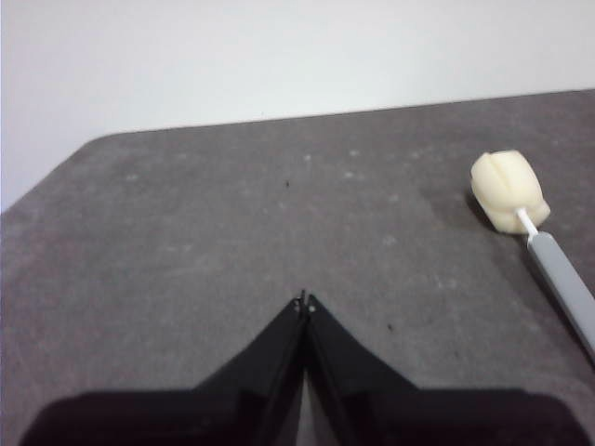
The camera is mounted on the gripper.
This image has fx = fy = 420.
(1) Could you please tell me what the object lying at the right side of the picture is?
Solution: A cream sponge-like brush with a grey handle
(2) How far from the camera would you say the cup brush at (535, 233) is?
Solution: 33.5 centimetres
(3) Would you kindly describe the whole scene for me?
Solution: A dark grey surface with a few small specks fills most of the view, with a plain pale background behind it. A cream, sponge-like brush head on a grey handle lies on the right, with the handle running out of the frame. The dark fingers of a gripper reach in from the bottom, and the rest of the surface is mostly empty.
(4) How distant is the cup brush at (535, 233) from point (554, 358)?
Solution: 11.0 centimetres
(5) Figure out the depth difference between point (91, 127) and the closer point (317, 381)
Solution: 62.9 centimetres
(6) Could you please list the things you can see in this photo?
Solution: A dark grey tabletop, a cream sponge-like brush with a grey handle, a plain pale background, and the black gripper fingers.
